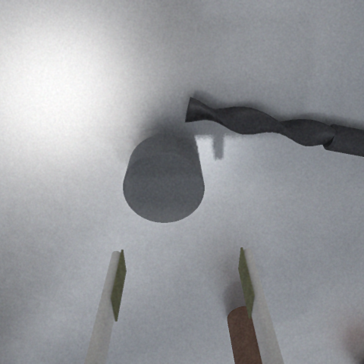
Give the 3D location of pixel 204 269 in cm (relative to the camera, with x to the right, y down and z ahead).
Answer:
(1.4, 5.6, 20.0)

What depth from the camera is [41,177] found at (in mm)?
165

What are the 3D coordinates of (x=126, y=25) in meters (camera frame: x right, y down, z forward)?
(-0.023, -0.066, 0.132)

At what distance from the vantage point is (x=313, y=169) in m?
0.17

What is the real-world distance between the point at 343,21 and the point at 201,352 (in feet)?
0.77

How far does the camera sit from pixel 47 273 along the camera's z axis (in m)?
0.20

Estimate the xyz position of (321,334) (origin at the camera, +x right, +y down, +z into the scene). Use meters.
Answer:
(0.106, 0.116, 0.236)

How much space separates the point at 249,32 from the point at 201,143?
5.5cm

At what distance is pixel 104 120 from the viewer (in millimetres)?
151

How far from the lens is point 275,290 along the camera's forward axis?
21.1 centimetres

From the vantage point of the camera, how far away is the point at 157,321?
223 mm

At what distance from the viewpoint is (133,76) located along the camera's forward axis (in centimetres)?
14.1

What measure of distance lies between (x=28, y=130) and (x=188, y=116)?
0.256 ft

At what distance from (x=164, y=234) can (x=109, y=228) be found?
3.2cm

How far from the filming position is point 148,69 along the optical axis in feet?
0.46

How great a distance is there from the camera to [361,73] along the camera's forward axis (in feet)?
0.47
